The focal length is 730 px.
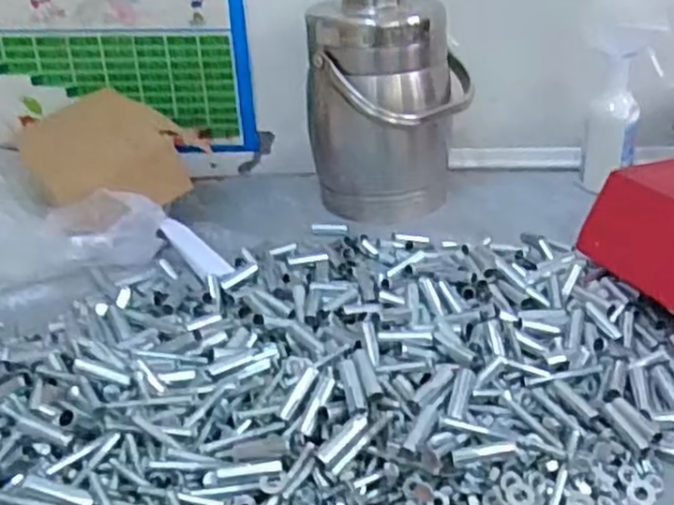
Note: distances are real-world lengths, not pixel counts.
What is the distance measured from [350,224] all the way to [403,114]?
131 mm

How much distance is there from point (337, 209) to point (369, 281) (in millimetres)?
213

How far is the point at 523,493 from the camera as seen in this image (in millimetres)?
420

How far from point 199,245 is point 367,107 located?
0.712 feet

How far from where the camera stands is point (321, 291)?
0.612 metres

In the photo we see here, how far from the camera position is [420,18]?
738 mm

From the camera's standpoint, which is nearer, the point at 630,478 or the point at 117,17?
the point at 630,478

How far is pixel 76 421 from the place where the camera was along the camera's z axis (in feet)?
1.539

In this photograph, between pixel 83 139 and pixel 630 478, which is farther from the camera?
pixel 83 139

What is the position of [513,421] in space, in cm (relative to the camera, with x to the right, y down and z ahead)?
(11.5, 11.1, 46.8)

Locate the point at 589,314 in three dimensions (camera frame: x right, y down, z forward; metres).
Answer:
(0.199, 0.049, 0.558)

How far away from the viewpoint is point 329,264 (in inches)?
26.06

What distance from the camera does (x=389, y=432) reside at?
1.491ft

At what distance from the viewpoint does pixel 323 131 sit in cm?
78.9

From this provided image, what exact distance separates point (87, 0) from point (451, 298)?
576 mm

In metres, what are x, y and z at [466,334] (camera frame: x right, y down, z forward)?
(0.096, 0.060, 0.533)

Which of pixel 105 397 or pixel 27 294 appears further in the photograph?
pixel 27 294

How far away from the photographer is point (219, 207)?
869mm

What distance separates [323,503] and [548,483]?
13.5 centimetres

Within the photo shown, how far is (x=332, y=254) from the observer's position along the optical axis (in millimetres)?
675

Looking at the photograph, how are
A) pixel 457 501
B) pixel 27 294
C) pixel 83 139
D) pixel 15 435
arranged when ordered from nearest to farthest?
1. pixel 457 501
2. pixel 15 435
3. pixel 27 294
4. pixel 83 139

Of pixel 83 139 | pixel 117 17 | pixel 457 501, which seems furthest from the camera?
pixel 117 17

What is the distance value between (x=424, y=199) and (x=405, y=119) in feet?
0.325
